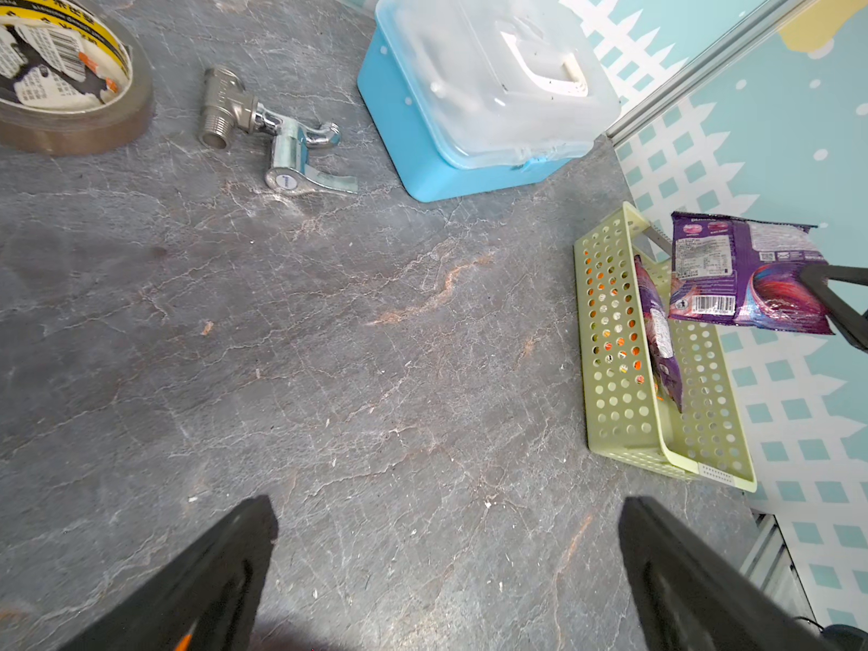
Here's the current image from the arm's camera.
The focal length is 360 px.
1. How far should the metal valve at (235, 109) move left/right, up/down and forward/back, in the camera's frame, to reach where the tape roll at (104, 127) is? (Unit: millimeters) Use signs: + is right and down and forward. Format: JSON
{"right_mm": -48, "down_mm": 36, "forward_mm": -49}
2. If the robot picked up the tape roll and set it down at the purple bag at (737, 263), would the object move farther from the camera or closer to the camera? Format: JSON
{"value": "farther"}
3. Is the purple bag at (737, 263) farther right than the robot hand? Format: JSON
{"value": true}
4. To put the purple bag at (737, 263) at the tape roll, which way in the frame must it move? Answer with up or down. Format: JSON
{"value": "up"}
